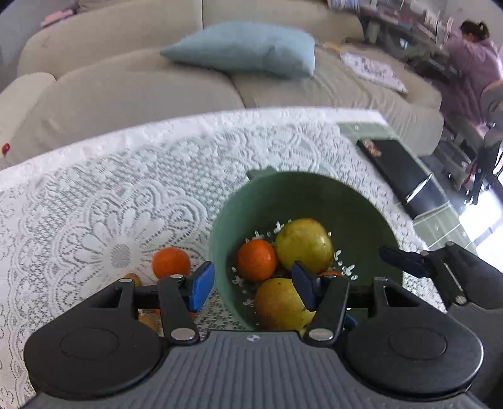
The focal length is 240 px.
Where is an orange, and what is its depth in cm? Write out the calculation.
Pixel: (257, 261)
Edges: (256, 239), (256, 281)
Apparent size = 281 - 239 = 42 px
Actual size ≈ 4.5 cm
Depth = focal length × actual size / apparent size = 240 × 4.5 / 42 = 25.7 cm
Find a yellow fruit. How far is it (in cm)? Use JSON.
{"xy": [302, 240], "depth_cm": 23.6}
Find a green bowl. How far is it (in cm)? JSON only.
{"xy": [275, 196], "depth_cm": 26.8}
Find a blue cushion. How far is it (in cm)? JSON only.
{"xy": [231, 46], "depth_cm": 53.5}
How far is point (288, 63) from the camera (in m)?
0.54
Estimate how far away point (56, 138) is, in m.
0.39
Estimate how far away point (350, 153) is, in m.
0.44
